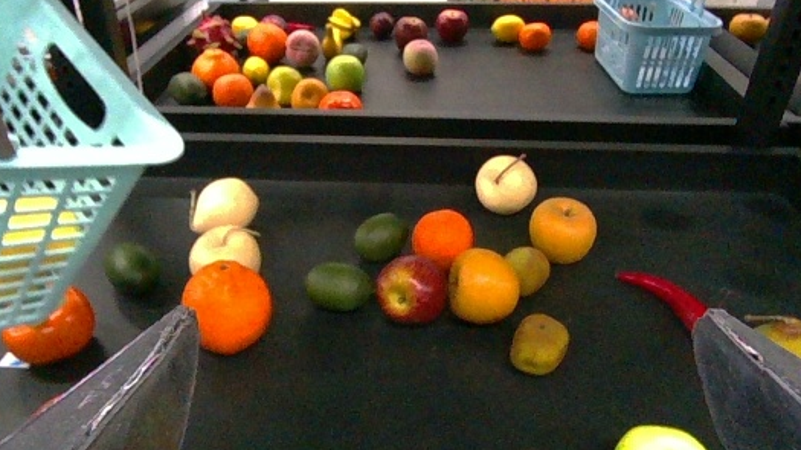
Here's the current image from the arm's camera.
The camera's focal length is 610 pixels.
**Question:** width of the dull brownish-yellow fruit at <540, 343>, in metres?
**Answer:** Something like 0.056 m.

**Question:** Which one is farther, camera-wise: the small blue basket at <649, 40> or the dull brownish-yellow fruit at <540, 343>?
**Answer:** The small blue basket is farther.

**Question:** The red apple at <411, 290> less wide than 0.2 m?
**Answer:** Yes

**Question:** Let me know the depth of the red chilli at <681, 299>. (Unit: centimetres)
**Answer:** The depth is 72.2 cm.

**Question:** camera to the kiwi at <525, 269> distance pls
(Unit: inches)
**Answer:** Close to 29.3 in.

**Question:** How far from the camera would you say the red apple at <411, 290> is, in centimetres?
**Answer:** 67.8 cm from the camera.

